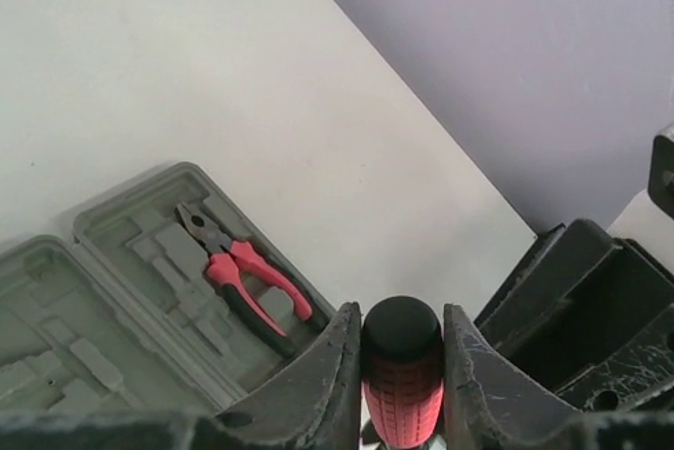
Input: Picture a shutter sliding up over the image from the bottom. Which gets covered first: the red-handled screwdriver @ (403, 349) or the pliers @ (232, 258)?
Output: the red-handled screwdriver
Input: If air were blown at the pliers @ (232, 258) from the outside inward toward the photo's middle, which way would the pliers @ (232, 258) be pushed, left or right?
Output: right
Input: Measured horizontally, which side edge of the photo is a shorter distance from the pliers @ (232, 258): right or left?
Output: left
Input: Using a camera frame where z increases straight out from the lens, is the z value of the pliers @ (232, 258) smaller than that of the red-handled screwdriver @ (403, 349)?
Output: no
